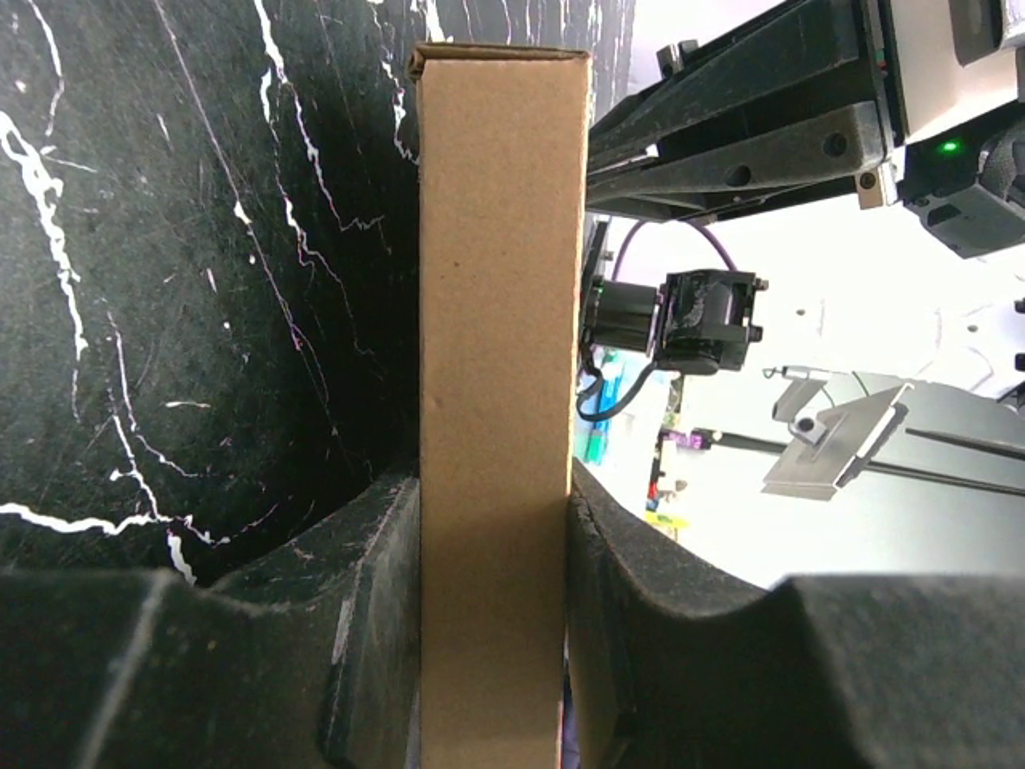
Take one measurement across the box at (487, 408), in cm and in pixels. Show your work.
Real span ≈ 2.7 cm
Edges: (422, 406), (571, 411)
Span in the image = √((571 - 422)² + (411 - 406)²) = 149 px
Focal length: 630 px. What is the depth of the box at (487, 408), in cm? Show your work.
Depth = focal length · real span / span in the image = 630 · 2.7 / 149 = 11.4 cm
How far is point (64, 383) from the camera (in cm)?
7.6
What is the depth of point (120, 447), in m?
0.086
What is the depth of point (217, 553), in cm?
11.1
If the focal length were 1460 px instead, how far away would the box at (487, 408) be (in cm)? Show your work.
Depth = focal length · real span / span in the image = 1460 · 2.7 / 149 = 26.5 cm
